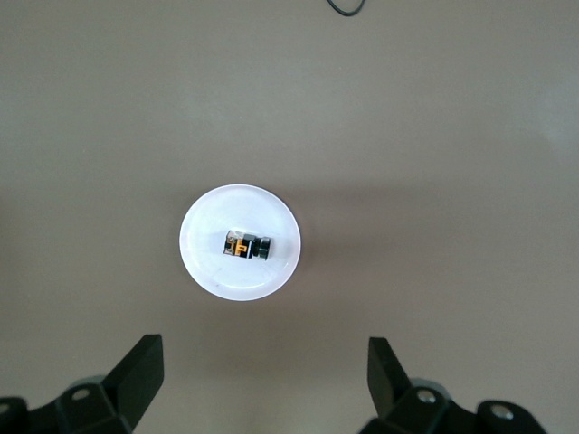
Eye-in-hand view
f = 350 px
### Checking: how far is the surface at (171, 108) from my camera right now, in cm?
50.8 cm

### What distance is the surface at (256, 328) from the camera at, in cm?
57.8 cm

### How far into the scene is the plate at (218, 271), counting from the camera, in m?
0.554 m

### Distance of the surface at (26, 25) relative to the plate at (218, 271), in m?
0.439 m

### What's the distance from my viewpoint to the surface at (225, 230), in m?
0.541 m

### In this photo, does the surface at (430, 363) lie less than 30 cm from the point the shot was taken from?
Nope

